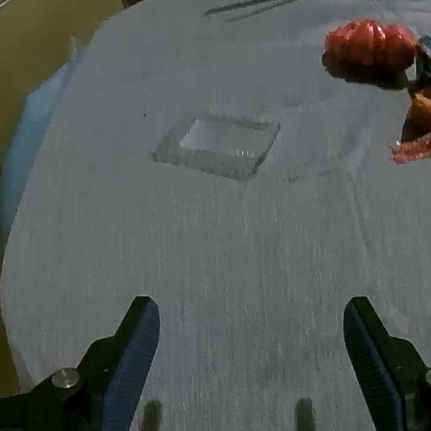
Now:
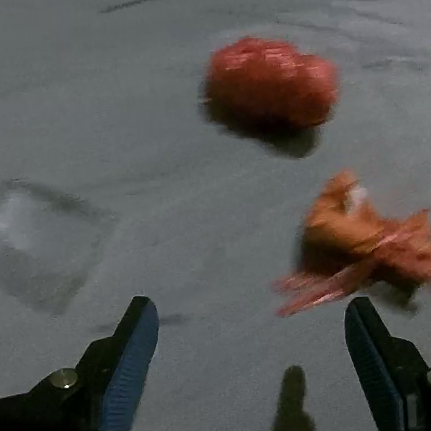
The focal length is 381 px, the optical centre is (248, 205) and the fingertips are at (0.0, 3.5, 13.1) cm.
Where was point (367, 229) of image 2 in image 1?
out of view
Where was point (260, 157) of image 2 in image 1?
[371, 89]
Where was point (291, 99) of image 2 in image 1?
[389, 51]
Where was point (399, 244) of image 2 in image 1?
out of view
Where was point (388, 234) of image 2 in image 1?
out of view
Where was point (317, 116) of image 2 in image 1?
[407, 61]
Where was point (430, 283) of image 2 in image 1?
out of view
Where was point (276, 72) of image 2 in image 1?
[376, 35]
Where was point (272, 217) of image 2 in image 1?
[385, 117]
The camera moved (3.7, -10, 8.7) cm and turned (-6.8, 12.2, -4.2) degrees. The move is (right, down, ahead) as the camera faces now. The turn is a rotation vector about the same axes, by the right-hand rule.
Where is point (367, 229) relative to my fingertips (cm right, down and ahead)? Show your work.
In image 1: out of view, so can't triangulate
Depth by eye ≈ 16.5 cm
Right of the camera ≈ 5.3 cm
Down from the camera ≈ 1.1 cm
From the fingertips = (right, down, depth) − fingertips = (5.3, 1.1, 16.5) − (0.0, 3.5, 13.1) = (5.3, -2.4, 3.4) cm
Between the fingers? no
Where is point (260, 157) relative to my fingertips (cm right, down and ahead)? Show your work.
In image 1: (371, 89)
Lens distortion: too large to triangulate
Depth by eye ≈ 21.5 cm
Right of the camera = (x − centre x) × depth / focal length = (260 − 248) × 21.5 / 381 = 0.7 cm
Down from the camera = (y − centre y) × depth / focal length = (157 − 205) × 21.5 / 381 = -2.7 cm
From the fingertips = (right, down, depth) − fingertips = (0.7, -2.7, 21.5) − (0.0, 3.5, 13.1) = (0.7, -6.2, 8.4) cm
Between the fingers? no
